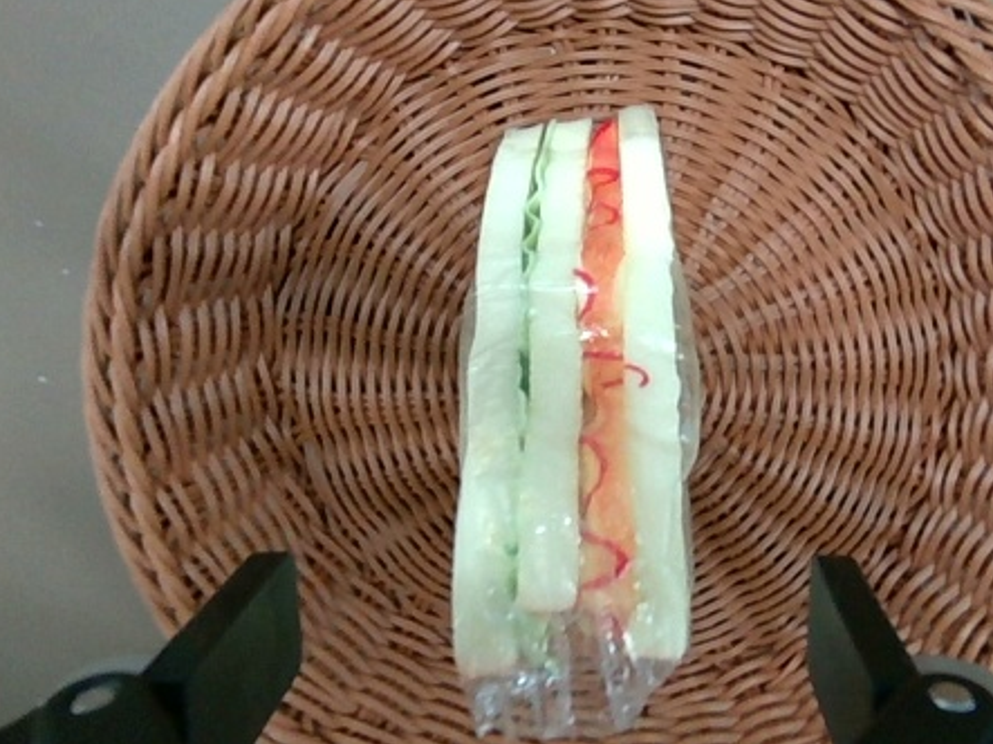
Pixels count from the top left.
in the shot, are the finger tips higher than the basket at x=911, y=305 no
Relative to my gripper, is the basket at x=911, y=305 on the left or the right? right
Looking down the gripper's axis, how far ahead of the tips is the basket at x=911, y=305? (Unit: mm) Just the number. 121
